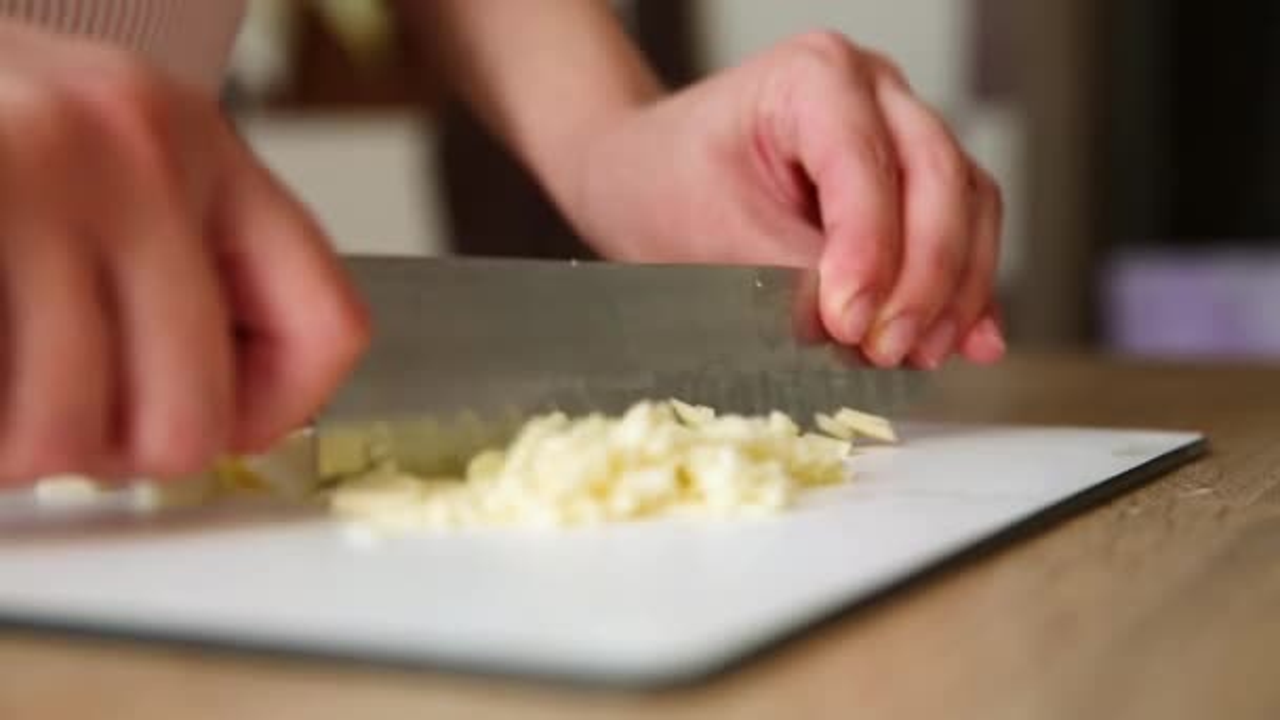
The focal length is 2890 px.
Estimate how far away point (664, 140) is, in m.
1.03
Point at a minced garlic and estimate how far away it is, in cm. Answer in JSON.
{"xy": [617, 472], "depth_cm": 74.0}
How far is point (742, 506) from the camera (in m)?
0.73
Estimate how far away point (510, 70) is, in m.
1.14
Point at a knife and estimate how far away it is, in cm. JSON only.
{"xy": [575, 350], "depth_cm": 82.1}
